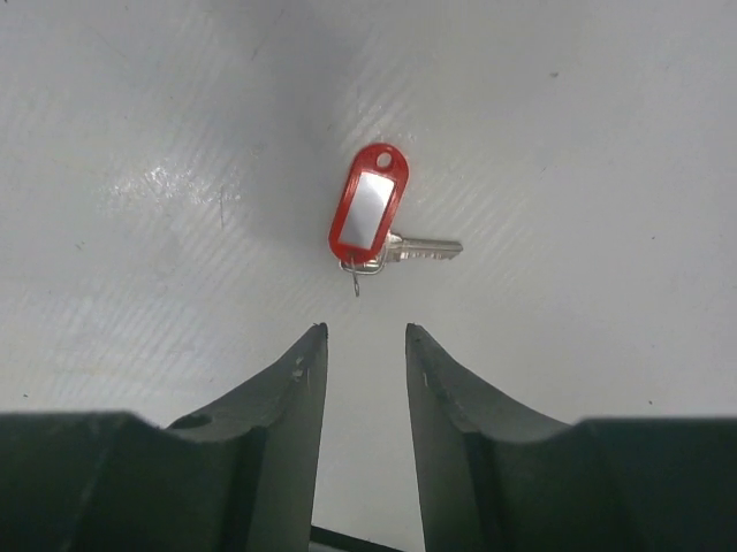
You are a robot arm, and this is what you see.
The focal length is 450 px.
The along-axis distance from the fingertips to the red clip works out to 5.9 centimetres.
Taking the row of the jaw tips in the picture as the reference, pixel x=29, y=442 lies below it.
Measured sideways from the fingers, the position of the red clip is 0.5 centimetres to the right.
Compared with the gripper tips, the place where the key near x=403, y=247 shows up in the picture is higher.
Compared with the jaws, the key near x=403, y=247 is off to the right.
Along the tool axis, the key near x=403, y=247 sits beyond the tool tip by 5.0 centimetres.
